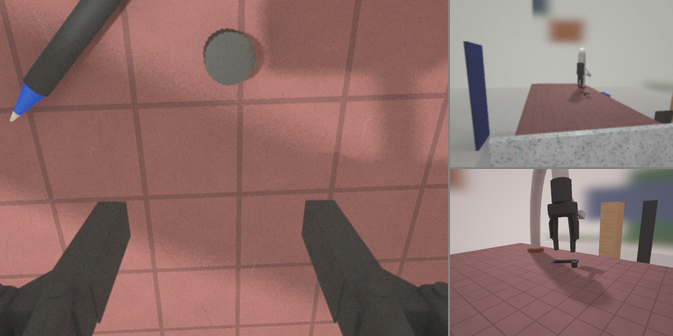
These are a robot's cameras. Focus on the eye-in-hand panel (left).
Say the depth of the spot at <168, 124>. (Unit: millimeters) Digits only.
182
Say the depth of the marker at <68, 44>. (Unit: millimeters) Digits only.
150
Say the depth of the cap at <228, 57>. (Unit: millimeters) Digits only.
151
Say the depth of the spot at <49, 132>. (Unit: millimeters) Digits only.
179
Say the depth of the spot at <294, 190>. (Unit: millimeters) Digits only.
204
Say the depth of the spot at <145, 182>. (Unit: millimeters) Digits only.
195
